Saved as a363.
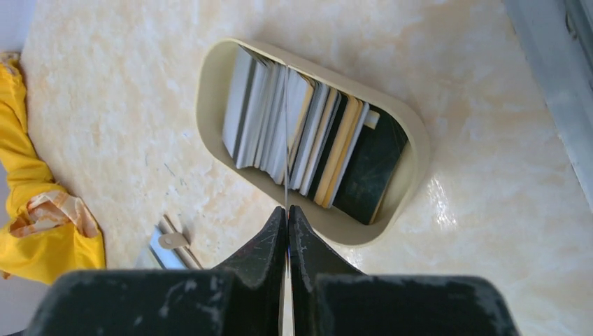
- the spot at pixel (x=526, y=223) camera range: 0.18 m
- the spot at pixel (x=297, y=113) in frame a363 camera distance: 0.22 m
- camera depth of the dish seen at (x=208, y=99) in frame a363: 0.26 m
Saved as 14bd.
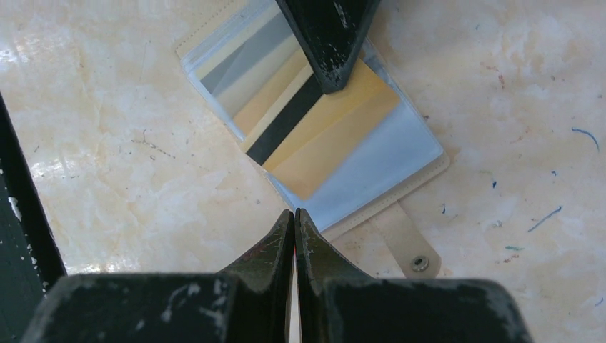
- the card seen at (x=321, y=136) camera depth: 0.19 m
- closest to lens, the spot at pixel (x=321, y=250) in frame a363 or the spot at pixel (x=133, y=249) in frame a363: The spot at pixel (x=321, y=250) in frame a363
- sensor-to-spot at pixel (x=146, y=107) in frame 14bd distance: 0.20 m
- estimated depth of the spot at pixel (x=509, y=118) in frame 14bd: 0.19 m
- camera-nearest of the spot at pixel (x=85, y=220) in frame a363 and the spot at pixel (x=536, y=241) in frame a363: The spot at pixel (x=536, y=241) in frame a363
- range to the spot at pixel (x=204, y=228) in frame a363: 0.38 m
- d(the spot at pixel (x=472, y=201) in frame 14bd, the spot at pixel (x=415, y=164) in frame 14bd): 0.05 m
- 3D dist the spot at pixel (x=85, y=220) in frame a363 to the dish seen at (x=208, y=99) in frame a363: 0.53 m
